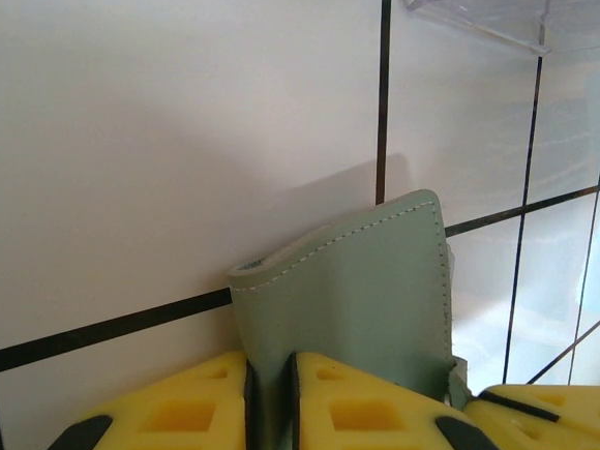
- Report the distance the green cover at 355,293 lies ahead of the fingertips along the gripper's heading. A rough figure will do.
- 10 millimeters.
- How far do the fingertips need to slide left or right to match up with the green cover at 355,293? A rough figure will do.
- Right: 19 millimeters.
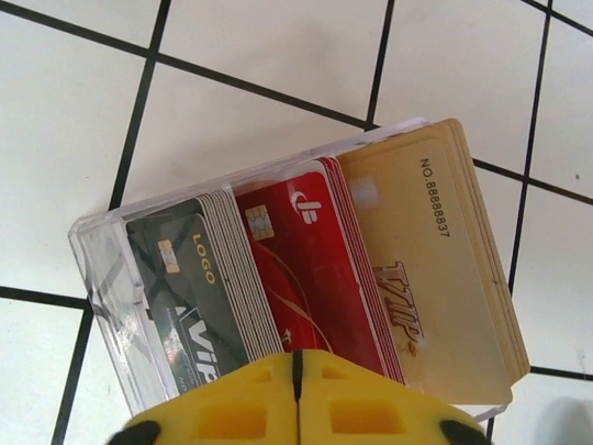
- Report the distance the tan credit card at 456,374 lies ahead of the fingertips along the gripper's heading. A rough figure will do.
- 37 millimeters.
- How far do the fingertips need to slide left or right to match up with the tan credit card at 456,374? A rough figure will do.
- Right: 53 millimeters.
